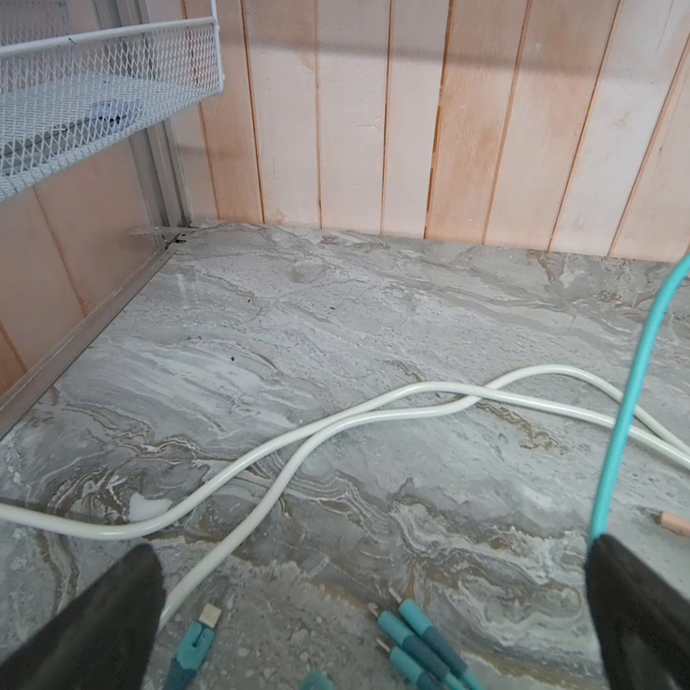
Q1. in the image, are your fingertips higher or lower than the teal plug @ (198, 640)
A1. Higher

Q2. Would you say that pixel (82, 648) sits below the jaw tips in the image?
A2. Yes

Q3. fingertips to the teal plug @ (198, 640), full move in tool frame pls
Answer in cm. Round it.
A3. Left 7 cm, down 10 cm, forward 4 cm

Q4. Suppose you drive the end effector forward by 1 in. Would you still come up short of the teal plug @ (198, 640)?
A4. Yes

